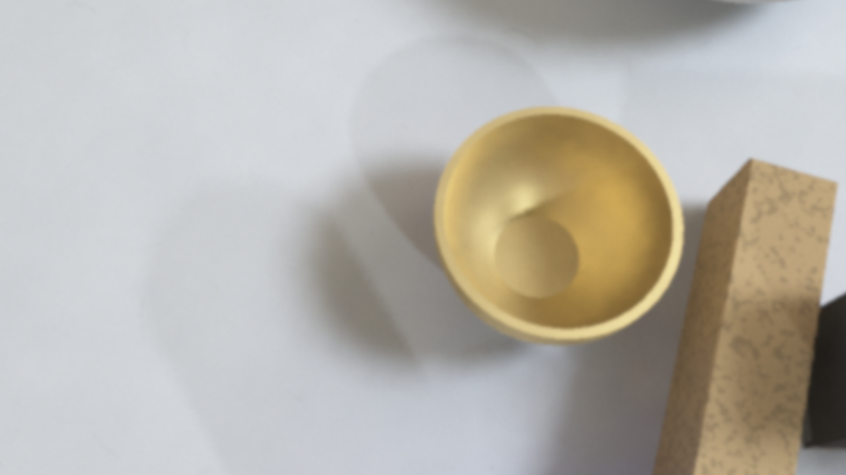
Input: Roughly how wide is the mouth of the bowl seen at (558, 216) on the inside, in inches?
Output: about 3 inches
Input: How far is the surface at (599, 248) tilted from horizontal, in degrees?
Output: about 39°
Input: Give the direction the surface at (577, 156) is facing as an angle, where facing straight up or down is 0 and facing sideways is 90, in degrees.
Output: about 67°
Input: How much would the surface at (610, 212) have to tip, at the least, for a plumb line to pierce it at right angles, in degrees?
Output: about 51°
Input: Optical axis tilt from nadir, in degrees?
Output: about 19°
